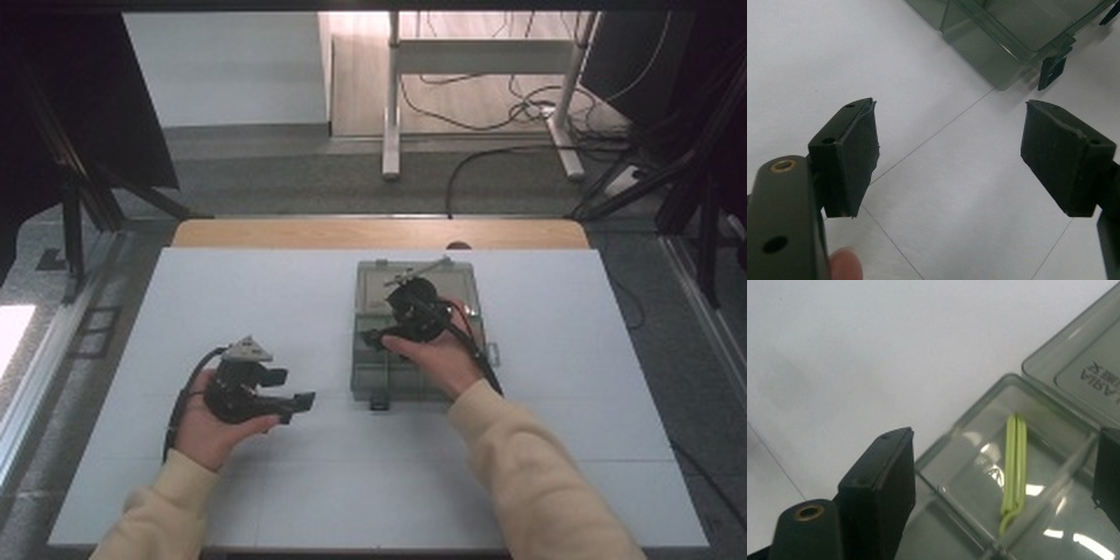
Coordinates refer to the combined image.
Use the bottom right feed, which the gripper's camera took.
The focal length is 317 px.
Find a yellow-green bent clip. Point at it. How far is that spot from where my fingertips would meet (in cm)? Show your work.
Where the fingertips would meet: pixel (1000, 455), depth ≈ 11.2 cm
Yellow-green bent clip: pixel (1014, 473), depth ≈ 16.0 cm
Forward = object depth - fingertip depth = 16.0 - 11.2 = 4.8 cm
Right of the fingertips ≈ 1.1 cm
Down from the fingertips ≈ 1.2 cm
Straight-line distance = sqrt(forward^2 + right^2 + down^2) = sqrt(4.8^2 + 1.1^2 + 1.2^2) = 5.1 cm
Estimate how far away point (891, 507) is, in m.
0.08
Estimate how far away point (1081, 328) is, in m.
0.20
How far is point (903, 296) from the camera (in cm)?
24.1
